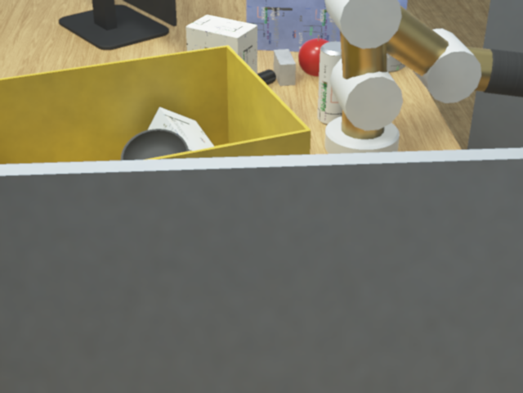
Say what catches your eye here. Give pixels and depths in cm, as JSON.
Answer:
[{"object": "box", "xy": [284, 67], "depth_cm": 150.6}]

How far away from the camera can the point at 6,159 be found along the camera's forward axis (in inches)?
47.10

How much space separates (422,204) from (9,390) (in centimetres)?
47.4

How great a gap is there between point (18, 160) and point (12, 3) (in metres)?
0.841

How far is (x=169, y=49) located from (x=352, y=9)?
0.623 metres

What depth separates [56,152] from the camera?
122.2 centimetres

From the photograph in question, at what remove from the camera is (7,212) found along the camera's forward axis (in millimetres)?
749

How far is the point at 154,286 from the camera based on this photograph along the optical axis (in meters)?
0.806

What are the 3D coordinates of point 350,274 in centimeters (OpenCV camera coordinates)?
(9.0, 7.8, 81.6)

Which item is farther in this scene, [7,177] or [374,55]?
[374,55]

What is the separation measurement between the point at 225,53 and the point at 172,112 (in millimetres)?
122

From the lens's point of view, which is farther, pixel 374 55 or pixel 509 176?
pixel 374 55

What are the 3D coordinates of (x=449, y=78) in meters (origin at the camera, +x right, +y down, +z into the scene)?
(0.297, -0.187, 1.292)

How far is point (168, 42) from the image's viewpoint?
170.6cm

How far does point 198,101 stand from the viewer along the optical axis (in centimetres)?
126.9

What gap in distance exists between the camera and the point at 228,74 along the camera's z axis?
1260 mm

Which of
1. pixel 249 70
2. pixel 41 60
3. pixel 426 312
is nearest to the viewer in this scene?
pixel 426 312

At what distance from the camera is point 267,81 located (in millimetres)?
1511
